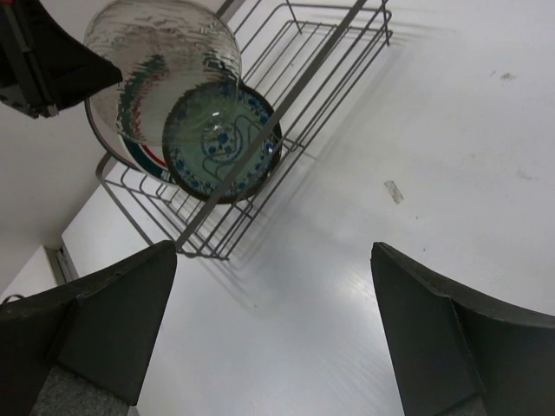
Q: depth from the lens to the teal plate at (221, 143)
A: 0.421 meters
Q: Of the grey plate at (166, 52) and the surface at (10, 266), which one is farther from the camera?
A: The surface at (10, 266)
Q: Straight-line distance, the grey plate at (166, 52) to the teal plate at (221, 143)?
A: 0.121 meters
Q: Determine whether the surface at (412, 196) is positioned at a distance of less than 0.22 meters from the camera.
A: Nope
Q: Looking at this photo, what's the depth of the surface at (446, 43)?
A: 0.409 meters
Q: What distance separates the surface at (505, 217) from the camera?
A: 0.296 meters
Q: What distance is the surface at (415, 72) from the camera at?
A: 0.414 meters
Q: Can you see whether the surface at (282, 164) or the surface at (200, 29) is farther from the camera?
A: The surface at (282, 164)
